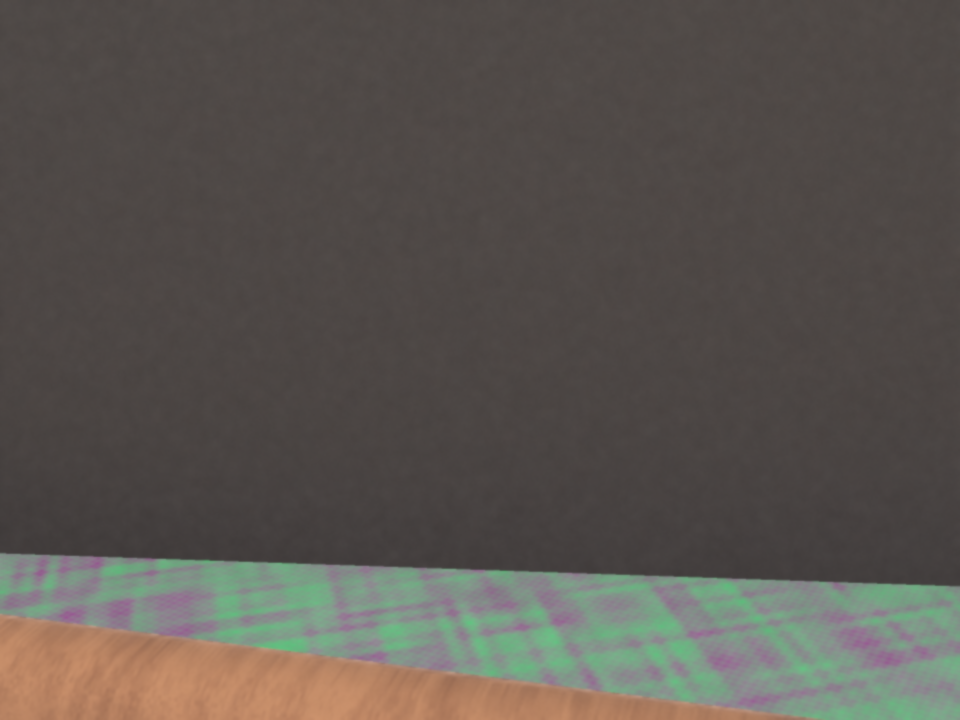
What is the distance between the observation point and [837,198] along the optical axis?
239mm

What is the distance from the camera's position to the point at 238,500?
27.6cm

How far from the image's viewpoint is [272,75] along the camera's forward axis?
0.808 ft

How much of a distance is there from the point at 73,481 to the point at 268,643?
6.7 cm

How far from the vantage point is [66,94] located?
0.253 metres

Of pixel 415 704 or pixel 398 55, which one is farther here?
pixel 398 55

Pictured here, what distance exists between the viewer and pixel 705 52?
0.767 ft

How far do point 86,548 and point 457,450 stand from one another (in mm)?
91

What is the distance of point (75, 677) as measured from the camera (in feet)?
0.633

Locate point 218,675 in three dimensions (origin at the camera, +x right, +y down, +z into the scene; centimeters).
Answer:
(-4.0, 4.8, 18.9)

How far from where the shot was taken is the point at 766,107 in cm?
23.5

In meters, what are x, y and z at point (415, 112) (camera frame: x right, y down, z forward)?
(-0.013, -0.049, 0.245)

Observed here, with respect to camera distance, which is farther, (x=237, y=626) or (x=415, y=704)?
(x=237, y=626)

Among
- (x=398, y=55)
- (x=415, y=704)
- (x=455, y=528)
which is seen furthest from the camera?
(x=455, y=528)

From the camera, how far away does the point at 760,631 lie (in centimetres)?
24.5

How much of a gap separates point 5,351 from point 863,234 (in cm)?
18.2

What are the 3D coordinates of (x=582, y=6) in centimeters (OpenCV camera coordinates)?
(1.9, -6.6, 23.4)

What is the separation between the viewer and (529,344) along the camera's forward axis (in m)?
0.256

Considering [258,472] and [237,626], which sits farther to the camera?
[258,472]

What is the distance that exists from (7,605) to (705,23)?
7.31 inches

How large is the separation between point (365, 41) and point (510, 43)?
0.093 ft

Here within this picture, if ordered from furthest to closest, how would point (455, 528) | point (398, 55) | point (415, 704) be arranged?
point (455, 528)
point (398, 55)
point (415, 704)

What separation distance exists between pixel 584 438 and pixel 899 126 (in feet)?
0.285
